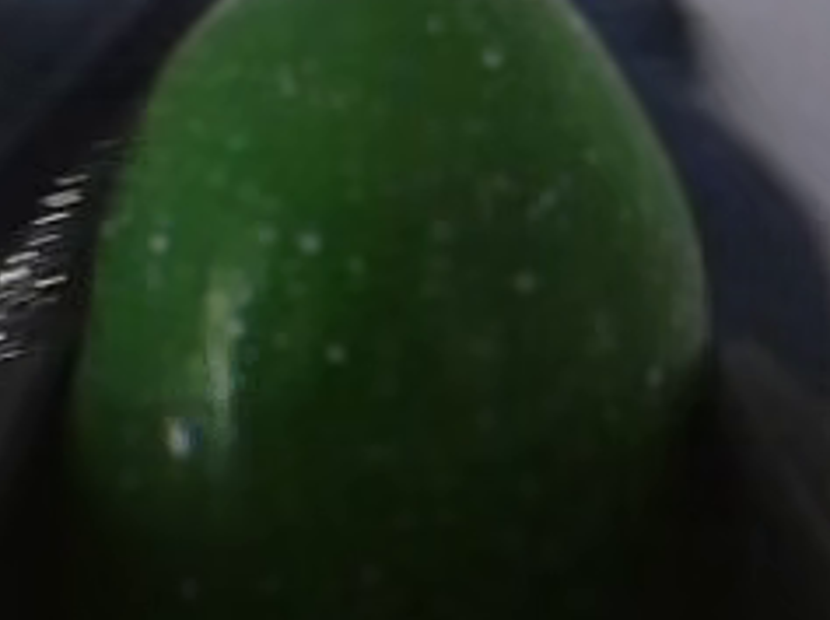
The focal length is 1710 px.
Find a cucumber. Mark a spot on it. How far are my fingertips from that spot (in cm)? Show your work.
Where the fingertips would meet: at (362, 461), depth ~ 12.1 cm
Cucumber: at (393, 274), depth ~ 9.5 cm
Ahead = object depth - fingertip depth = 9.5 - 12.1 = -2.6 cm
Right of the fingertips ~ 0.2 cm
Down from the fingertips ~ -1.6 cm
Distance = sqrt(ahead**2 + right**2 + down**2) = sqrt((-2.6)**2 + 0.2**2 + (-1.6)**2) = 3.1 cm
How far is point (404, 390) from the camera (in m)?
0.09
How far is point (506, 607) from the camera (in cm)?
9.6
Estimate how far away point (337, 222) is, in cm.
9.6
